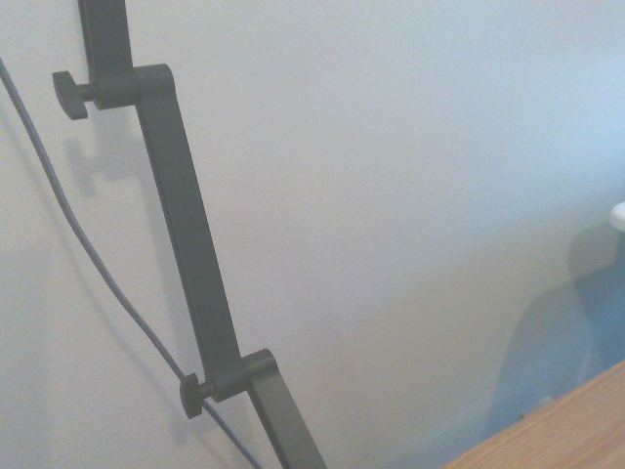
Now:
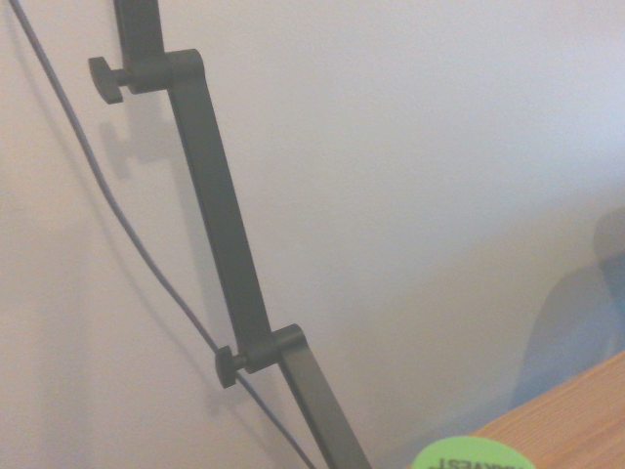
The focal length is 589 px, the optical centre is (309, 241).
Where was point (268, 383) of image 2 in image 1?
[236, 410]
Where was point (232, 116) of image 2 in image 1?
[204, 133]
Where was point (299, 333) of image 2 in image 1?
[270, 359]
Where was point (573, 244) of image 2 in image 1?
[546, 265]
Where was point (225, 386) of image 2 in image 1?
[190, 417]
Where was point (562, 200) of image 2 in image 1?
[536, 221]
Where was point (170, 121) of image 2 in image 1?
[139, 138]
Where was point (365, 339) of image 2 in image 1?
[339, 361]
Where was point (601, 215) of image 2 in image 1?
[573, 236]
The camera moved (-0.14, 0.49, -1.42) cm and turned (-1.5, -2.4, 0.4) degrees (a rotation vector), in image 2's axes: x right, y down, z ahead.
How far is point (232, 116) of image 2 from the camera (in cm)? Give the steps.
Same point in image 1: (204, 133)
Lens distortion: small
With the camera's turn undone = (204, 133) rotated by (1.5, 2.4, -0.4) degrees = (228, 118)
Shift in x = 228 - 232 = -4 px, too small to triangulate
Depth by eye ≈ 54.3 cm
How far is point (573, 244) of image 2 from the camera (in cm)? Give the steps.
Same point in image 1: (546, 265)
Lens distortion: small
With the camera's turn undone = (546, 265) rotated by (1.5, 2.4, -0.4) degrees = (575, 248)
Shift in y = 248 - 244 = 4 px, too small to triangulate
Depth by eye ≈ 89.7 cm
